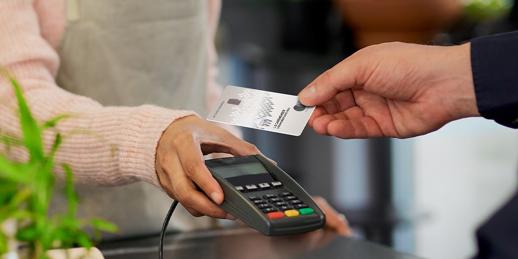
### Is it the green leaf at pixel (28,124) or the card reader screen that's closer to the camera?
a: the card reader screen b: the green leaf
b

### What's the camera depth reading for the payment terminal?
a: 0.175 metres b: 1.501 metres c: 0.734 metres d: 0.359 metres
c

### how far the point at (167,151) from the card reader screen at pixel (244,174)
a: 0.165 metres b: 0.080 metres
b

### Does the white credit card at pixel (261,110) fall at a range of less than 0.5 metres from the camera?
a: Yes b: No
b

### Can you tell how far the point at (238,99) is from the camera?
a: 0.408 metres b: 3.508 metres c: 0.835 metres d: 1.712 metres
c

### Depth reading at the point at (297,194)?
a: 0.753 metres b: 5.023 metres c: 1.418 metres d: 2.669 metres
a

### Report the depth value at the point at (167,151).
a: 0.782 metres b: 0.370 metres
a

